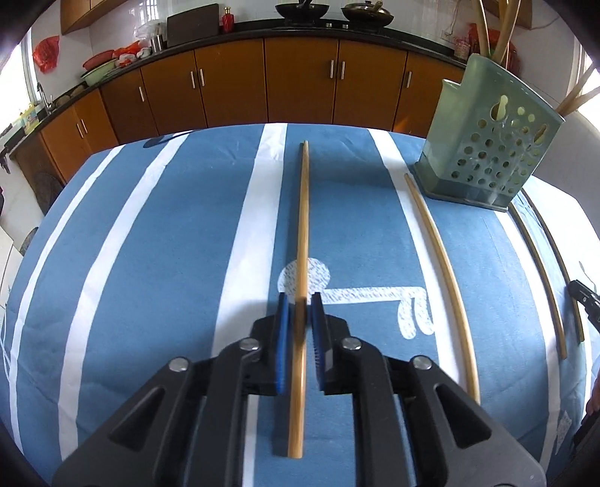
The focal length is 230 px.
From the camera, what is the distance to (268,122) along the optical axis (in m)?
1.208

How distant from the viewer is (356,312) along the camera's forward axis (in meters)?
0.127

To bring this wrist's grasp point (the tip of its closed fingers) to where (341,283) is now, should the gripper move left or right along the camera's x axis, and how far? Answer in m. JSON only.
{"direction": "right", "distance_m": 0.026}

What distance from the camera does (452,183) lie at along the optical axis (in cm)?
17.6

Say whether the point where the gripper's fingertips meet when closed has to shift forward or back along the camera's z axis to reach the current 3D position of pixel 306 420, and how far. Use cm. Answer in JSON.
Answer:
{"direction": "back", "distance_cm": 4.0}

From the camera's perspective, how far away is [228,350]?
0.071 metres

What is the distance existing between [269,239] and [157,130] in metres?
1.550

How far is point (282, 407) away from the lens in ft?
0.311

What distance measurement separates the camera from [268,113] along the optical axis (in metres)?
1.162

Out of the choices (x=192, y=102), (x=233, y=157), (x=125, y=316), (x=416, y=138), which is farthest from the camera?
(x=192, y=102)

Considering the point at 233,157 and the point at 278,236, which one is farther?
the point at 233,157

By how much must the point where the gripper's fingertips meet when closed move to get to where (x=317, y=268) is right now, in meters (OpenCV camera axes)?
(0.011, -0.020, 0.014)

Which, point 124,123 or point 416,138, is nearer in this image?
point 416,138

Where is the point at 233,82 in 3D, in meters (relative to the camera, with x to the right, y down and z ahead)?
(-0.355, -0.876, 0.986)

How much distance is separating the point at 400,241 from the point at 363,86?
48.68 inches

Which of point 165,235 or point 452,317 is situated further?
point 165,235

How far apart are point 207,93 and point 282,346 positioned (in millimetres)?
1387

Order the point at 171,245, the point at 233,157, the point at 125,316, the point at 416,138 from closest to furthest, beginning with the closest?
the point at 125,316, the point at 171,245, the point at 233,157, the point at 416,138

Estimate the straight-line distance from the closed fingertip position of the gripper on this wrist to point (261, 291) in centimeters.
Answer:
2.3

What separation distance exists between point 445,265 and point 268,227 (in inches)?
5.21

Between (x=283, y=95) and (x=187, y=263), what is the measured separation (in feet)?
4.078

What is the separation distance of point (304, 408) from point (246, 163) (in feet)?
0.676

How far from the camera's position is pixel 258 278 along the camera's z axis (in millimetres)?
139

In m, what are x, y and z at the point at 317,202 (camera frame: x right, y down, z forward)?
(0.014, -0.033, 0.180)

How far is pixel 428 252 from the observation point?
0.153 m

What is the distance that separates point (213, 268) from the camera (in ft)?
0.468

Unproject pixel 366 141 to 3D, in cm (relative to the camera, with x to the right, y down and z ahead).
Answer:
(7.8, -12.0, 24.3)
